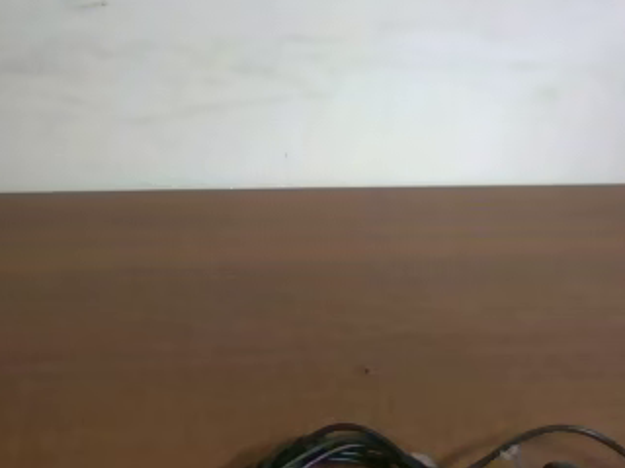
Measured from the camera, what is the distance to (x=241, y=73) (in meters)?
0.591

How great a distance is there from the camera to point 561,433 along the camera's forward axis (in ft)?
1.192

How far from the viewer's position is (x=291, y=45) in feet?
1.941

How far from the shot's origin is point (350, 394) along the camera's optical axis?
0.373 m

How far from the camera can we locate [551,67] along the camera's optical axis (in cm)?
66.2

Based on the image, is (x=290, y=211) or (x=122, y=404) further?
(x=290, y=211)

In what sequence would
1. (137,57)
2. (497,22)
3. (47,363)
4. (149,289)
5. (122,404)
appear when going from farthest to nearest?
1. (497,22)
2. (137,57)
3. (149,289)
4. (47,363)
5. (122,404)

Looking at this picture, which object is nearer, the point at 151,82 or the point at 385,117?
the point at 151,82

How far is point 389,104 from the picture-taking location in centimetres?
64.0

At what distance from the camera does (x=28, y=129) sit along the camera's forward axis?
0.566 meters

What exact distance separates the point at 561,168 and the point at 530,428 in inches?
16.56

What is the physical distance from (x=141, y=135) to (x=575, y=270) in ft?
1.309

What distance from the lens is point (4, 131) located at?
1.843ft

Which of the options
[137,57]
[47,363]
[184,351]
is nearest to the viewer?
[47,363]

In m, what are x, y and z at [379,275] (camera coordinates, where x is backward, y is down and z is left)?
(-0.502, 0.033, -0.051)

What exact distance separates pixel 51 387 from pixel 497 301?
319 millimetres

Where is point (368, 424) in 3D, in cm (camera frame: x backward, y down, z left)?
(-35.3, 10.6, -3.0)

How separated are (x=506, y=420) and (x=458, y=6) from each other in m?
0.399

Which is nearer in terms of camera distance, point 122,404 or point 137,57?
point 122,404

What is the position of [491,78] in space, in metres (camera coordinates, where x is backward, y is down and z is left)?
(-0.652, -0.151, -0.172)

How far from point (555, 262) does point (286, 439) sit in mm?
316

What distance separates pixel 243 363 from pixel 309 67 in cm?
32.2

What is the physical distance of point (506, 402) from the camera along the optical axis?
1.254 feet
